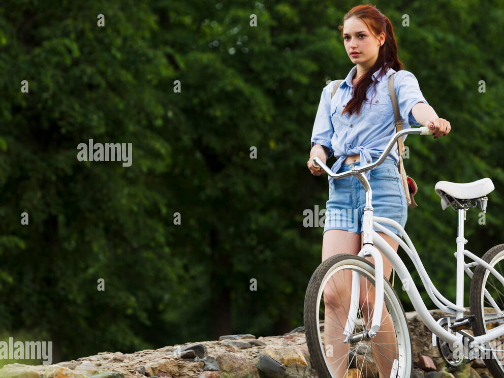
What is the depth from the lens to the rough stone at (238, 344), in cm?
1110.9
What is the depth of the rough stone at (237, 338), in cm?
1218.0
